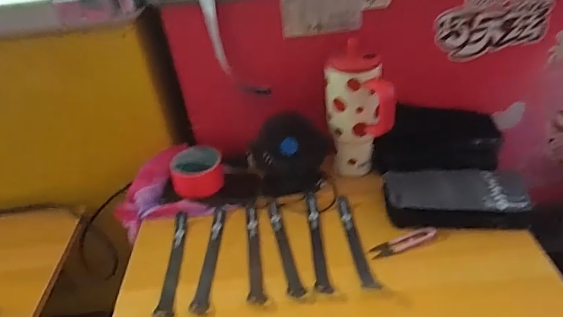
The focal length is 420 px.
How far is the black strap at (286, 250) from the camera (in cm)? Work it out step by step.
Edges: (269, 203), (298, 298)
Physical size ≈ 14.9 cm
Apparent size = √((298 - 269)² + (298 - 203)²) = 99 px
Depth = focal length × physical size / apparent size = 420 × 14.9 / 99 = 63.2 cm
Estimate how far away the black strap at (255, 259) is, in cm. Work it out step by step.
Edges: (255, 204), (257, 304)
Physical size ≈ 15.0 cm
Apparent size = √((257 - 255)² + (304 - 204)²) = 100 px
Depth = focal length × physical size / apparent size = 420 × 15.0 / 100 = 63.0 cm
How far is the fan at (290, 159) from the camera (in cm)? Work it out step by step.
Edges: (290, 111), (290, 194)
Physical size ≈ 14.0 cm
Apparent size = 194 - 111 = 83 px
Depth = focal length × physical size / apparent size = 420 × 14.0 / 83 = 70.8 cm
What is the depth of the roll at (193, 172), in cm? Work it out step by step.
Edges: (170, 172), (224, 172)
Physical size ≈ 9.5 cm
Apparent size = 224 - 170 = 54 px
Depth = focal length × physical size / apparent size = 420 × 9.5 / 54 = 73.9 cm
